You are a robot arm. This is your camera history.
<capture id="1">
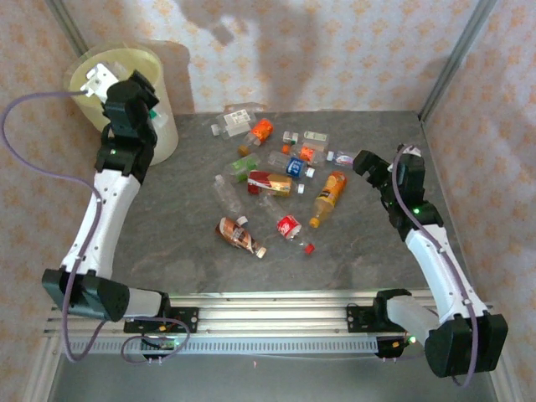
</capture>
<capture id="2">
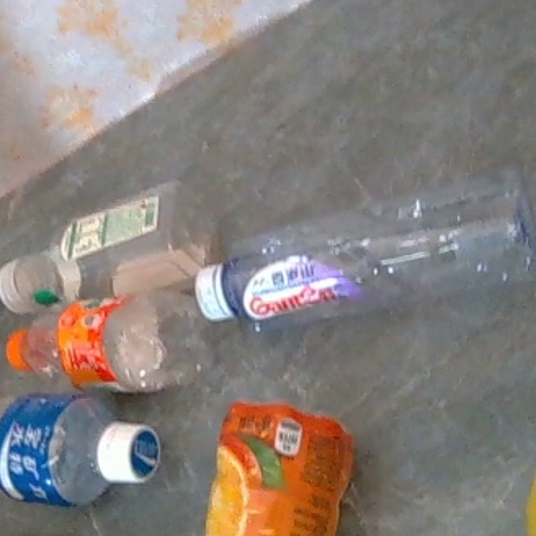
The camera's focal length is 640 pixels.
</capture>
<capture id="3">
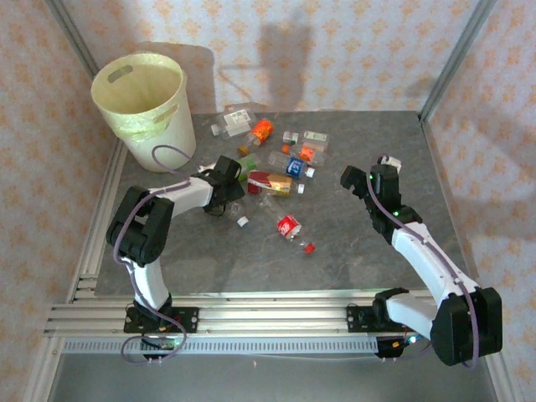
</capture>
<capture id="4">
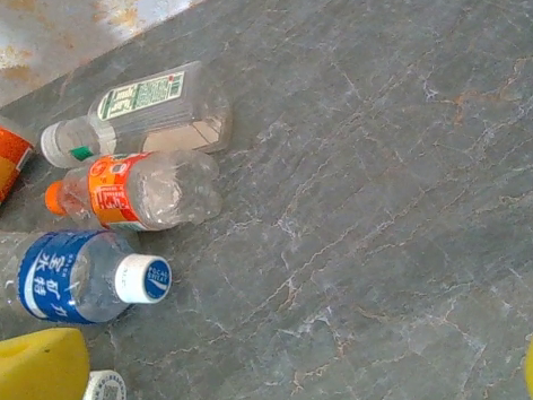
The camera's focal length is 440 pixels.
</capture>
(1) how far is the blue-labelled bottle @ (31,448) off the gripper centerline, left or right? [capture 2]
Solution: 9.7 cm left.
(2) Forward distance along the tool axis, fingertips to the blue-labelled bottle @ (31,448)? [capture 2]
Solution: 19.6 cm.
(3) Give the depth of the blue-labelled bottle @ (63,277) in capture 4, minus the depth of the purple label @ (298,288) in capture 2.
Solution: -6.2 cm.
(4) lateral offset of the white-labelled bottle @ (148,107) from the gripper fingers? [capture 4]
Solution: 11.7 cm left.
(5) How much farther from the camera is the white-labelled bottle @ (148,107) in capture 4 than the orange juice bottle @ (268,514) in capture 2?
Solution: 5.5 cm.
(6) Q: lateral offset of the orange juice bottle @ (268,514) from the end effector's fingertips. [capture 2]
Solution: 2.5 cm right.
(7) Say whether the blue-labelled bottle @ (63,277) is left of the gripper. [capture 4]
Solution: Yes.
